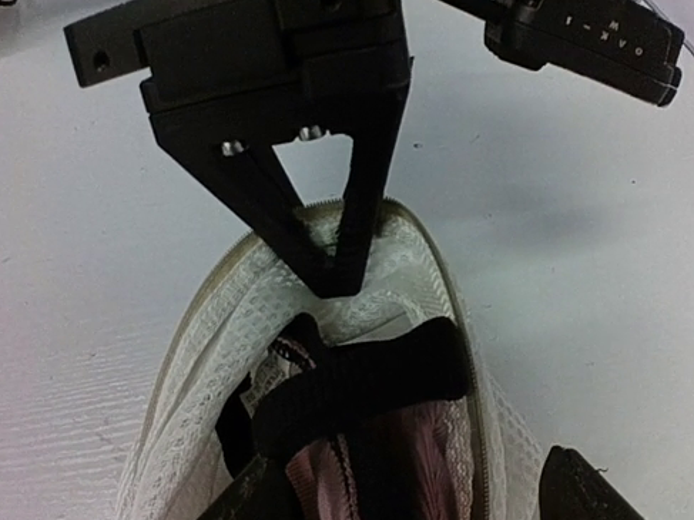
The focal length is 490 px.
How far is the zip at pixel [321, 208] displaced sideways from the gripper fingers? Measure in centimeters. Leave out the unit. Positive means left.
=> 2.9
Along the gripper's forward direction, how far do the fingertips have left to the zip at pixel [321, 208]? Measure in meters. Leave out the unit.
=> 0.073
